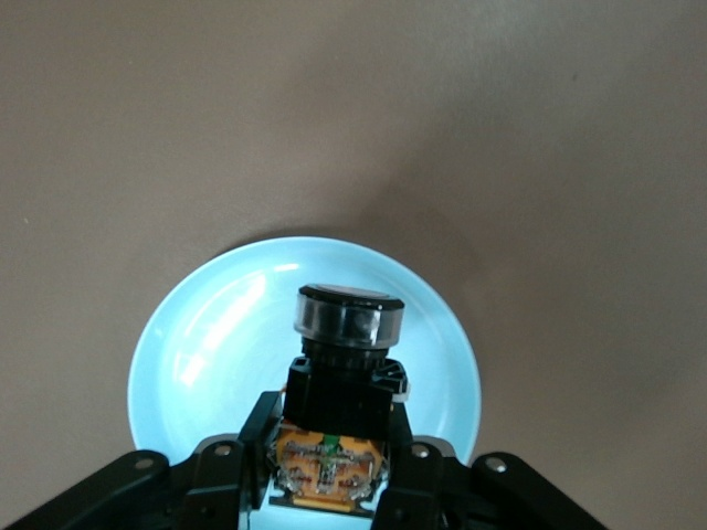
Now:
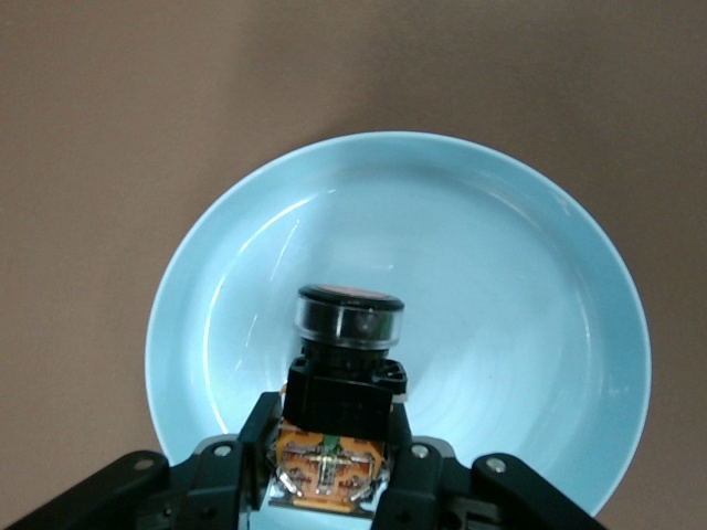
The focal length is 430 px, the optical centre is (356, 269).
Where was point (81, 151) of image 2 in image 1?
[145, 168]
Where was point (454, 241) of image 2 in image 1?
hidden
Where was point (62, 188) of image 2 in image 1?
[119, 187]
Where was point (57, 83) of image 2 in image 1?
[148, 116]
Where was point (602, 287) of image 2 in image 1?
[465, 390]
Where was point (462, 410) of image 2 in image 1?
hidden
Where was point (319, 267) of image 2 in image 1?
[289, 313]
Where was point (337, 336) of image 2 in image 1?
moved
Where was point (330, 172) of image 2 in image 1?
[321, 256]
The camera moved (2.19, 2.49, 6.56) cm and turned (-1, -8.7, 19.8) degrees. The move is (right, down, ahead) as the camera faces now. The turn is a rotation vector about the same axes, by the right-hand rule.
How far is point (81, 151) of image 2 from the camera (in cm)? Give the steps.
Same point in image 1: (145, 168)
Lens distortion: small
With the camera's turn undone = (145, 168) rotated by (1, 8.7, -19.8) degrees = (198, 229)
Parallax in x = 198 − 81 = 117 px
Pixels from centre = 198 − 356 = -158 px
Depth = (focal length × move right − pixels from centre × move ahead) ÷ parallax = (430 × 2.19 − (-158) × 6.56) ÷ 117 = (941.7 − (-1036.48)) ÷ 117 = 1978.18 ÷ 117 = 16.9 cm
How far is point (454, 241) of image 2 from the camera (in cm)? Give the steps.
Same point in image 1: hidden, so can't triangulate
Depth ≈ 15.8 cm
